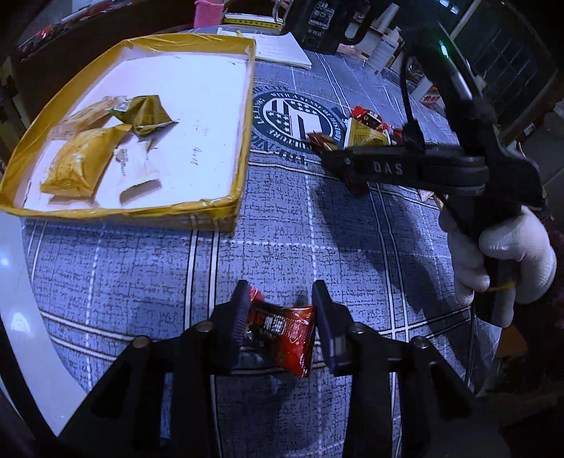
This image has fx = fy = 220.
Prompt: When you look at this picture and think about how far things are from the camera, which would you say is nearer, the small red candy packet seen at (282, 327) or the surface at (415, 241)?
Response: The closer one is the small red candy packet seen at (282, 327).

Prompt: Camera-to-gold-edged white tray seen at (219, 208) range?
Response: Close to 0.103 meters.

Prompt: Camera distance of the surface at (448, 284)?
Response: It's about 0.188 meters away.

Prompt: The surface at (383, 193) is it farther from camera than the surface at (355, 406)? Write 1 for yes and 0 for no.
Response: 1

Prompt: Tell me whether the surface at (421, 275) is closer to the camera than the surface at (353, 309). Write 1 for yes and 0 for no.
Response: 0

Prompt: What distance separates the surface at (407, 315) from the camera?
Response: That's 0.156 meters.

